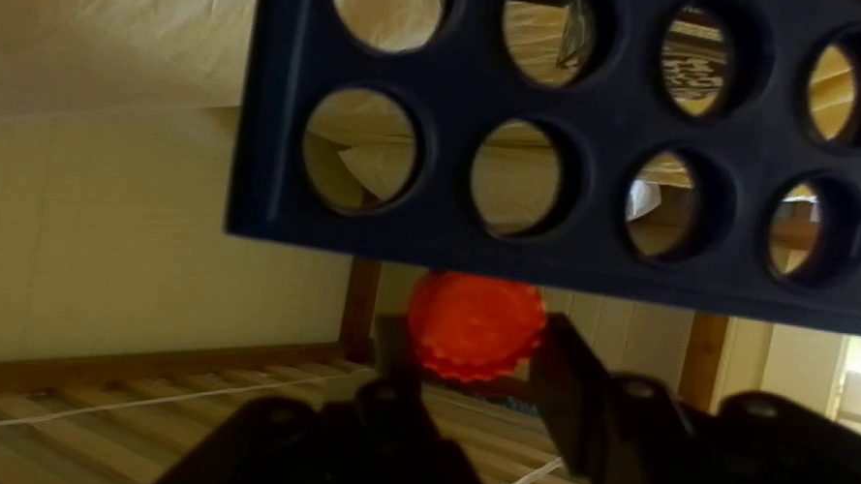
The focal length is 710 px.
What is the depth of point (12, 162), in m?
1.340
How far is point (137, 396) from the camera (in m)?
1.369
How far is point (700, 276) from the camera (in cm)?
15.9
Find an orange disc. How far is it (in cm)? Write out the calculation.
Location: (475, 315)
Edges: (408, 318), (540, 339)
Apparent size = √((540 − 408)² + (339 − 318)²) = 134 px
Physical size ≈ 3.0 cm
Depth = focal length × physical size ÷ apparent size = 710 × 3.0 ÷ 134 = 15.9 cm
